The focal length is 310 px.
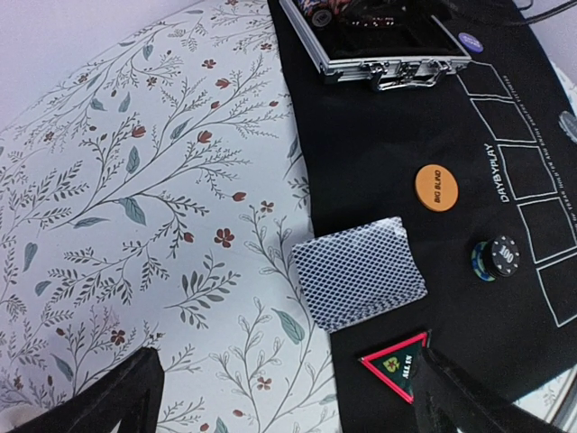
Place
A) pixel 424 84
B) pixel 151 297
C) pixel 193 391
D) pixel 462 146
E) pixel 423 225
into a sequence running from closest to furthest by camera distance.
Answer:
pixel 193 391, pixel 151 297, pixel 423 225, pixel 462 146, pixel 424 84

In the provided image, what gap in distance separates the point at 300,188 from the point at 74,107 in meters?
0.291

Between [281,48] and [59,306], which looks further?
[281,48]

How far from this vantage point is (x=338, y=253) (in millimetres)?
230

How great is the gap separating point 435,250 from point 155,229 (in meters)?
0.253

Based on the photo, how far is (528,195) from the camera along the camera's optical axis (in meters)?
0.290

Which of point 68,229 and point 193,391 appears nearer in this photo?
point 193,391

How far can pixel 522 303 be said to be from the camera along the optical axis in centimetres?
24.1

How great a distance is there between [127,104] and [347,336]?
1.070ft

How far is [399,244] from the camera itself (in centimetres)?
23.7

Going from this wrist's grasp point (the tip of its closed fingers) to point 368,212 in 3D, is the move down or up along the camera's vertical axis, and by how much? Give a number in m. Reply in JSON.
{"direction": "up", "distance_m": 0.052}

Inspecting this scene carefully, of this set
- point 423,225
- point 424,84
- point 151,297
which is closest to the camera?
point 151,297

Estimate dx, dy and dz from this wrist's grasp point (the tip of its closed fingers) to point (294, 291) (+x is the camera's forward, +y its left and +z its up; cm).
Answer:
(14.8, -0.7, -1.2)

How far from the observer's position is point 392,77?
1.039ft

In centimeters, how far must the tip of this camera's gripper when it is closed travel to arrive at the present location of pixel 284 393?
14.9

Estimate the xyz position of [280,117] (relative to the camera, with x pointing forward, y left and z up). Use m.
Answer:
(0.302, 0.005, 0.096)

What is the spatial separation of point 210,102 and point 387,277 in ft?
0.798

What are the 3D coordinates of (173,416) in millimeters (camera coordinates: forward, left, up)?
(199, 90, -164)

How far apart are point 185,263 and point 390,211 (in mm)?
186

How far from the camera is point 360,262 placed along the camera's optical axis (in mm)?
230

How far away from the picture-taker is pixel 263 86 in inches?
12.48

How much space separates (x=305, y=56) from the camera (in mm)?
335

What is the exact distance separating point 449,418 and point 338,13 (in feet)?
1.318

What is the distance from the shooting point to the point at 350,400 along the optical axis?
8.28 inches

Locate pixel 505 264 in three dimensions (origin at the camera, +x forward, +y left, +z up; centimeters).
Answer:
(23.1, -20.2, -4.8)

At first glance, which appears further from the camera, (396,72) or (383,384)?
(396,72)

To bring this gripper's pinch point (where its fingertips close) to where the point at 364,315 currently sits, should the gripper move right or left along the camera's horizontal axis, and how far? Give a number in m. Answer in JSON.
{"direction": "right", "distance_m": 0.058}
